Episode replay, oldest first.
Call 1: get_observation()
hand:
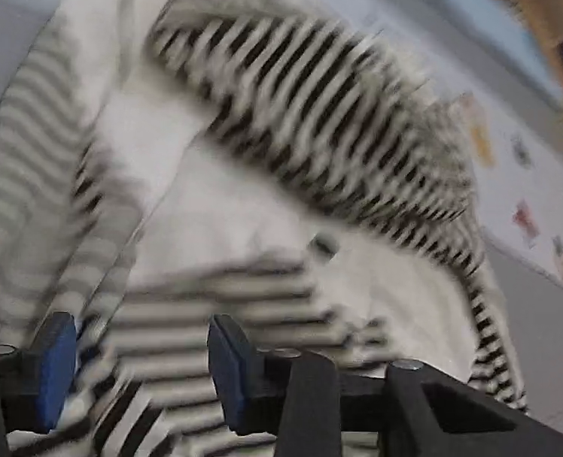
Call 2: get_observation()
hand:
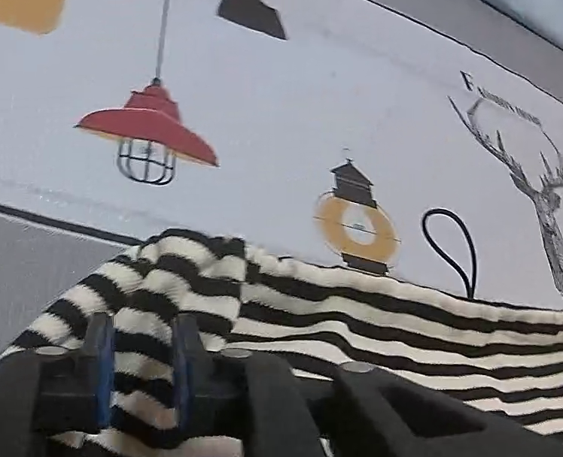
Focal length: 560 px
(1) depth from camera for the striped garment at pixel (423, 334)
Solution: The camera is 27.2 cm from the striped garment at pixel (423, 334).
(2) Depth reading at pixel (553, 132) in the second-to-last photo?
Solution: Roughly 108.6 cm.
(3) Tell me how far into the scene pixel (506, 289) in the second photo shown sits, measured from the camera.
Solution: Looks like 37.3 cm.
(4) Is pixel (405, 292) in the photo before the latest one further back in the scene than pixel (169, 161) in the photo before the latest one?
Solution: yes
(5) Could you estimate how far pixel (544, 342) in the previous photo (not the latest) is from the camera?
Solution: Approximately 65.3 cm.
